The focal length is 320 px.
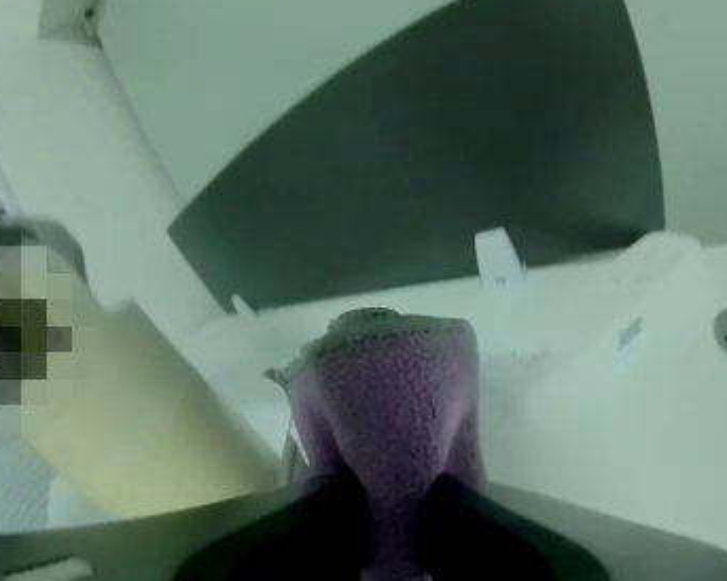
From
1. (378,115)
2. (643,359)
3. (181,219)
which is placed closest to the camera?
(643,359)

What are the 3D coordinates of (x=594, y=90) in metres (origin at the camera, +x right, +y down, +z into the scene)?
(0.168, -0.158, 0.188)

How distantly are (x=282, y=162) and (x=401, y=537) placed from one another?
1.335 feet

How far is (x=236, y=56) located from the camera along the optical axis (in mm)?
563

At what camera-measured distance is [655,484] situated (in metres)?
0.103

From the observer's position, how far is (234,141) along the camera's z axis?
695 mm

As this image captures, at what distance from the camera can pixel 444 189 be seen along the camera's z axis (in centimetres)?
30.7

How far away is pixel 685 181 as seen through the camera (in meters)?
0.298

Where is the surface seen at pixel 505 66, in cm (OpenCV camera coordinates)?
(10.7, -18.1, 21.6)

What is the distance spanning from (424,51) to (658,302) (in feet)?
0.884

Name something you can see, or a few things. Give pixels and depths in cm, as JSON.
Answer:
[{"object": "purple cloth", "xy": [388, 414], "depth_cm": 9.2}]

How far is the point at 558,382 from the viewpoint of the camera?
0.170 m

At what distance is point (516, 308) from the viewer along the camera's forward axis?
0.901 ft

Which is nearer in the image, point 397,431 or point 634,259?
point 397,431

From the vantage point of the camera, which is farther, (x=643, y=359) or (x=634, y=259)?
(x=634, y=259)

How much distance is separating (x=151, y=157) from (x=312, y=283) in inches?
32.26

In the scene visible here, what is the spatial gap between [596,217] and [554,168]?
0.191 ft

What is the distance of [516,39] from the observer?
19.9cm
